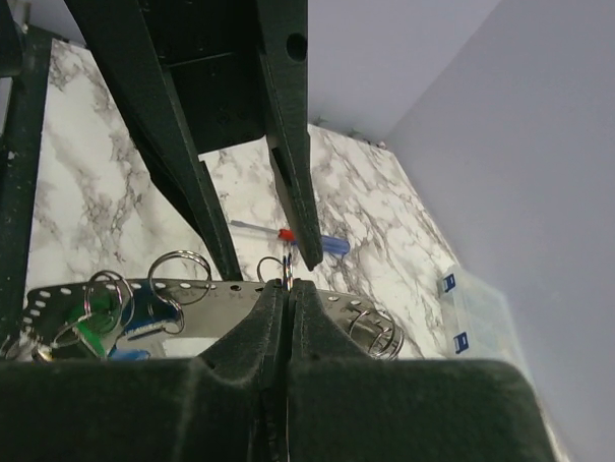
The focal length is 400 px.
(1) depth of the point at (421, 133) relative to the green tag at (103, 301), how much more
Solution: 767 millimetres
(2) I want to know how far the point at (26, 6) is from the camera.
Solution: 571 millimetres
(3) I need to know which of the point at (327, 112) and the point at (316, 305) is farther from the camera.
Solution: The point at (327, 112)
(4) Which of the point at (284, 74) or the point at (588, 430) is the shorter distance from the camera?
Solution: The point at (284, 74)
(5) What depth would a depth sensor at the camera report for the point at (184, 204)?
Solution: 176 millimetres
